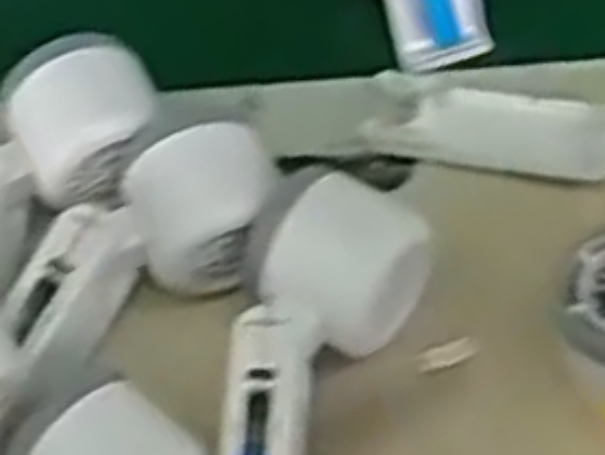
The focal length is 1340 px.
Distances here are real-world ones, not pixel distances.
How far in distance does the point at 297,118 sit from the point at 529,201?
112mm

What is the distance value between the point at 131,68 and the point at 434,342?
0.529ft

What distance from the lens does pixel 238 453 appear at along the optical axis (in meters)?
0.456

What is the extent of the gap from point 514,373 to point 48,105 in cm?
20.7

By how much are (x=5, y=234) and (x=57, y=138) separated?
0.047 meters

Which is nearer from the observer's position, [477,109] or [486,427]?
[486,427]

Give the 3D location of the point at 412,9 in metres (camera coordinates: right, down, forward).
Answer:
(0.048, -0.095, 0.577)

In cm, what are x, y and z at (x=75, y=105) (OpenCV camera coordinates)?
(-8.9, -4.8, 52.5)

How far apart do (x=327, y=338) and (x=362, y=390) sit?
0.099 ft

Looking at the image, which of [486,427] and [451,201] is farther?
[451,201]

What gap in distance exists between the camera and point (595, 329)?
18.02 inches

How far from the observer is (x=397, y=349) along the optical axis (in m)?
0.517

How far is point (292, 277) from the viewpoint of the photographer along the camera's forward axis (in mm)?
494

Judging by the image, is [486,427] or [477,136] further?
[477,136]

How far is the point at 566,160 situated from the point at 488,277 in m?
0.060

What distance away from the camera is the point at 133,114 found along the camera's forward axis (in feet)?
1.730

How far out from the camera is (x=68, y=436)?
46.3cm

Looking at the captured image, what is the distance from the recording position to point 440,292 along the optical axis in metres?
0.526

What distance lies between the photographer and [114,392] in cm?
47.0

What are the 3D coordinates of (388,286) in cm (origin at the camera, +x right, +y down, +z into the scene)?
(3.2, 2.1, 49.5)

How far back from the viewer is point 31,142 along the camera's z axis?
1.738 ft
